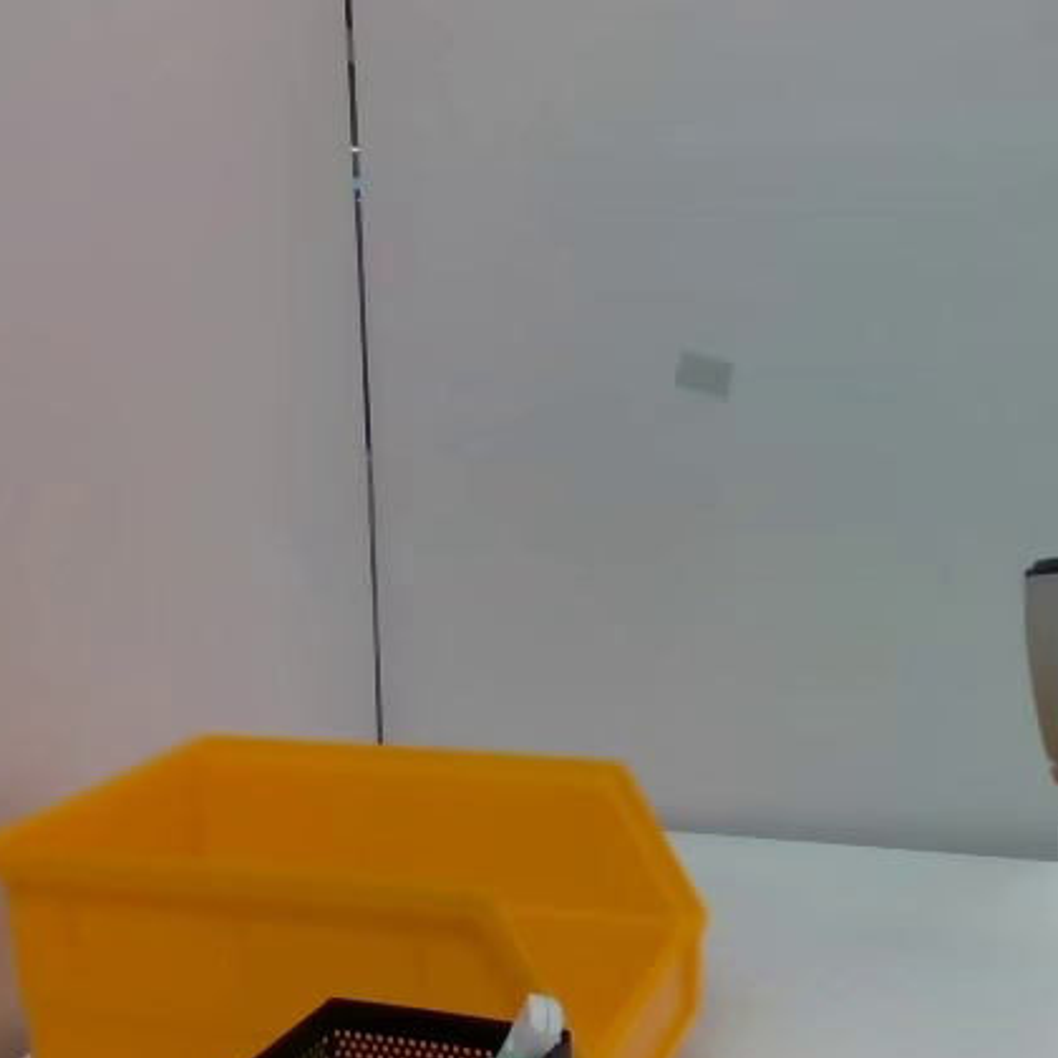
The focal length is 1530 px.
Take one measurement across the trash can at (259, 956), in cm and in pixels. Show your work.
True size ≈ 23.9 cm
Edges: (14, 936), (699, 993)
Size in pixels = √((699 - 14)² + (993 - 936)²) = 687 px
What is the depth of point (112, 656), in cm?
67.5
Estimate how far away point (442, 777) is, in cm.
60.2
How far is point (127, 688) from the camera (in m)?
0.685
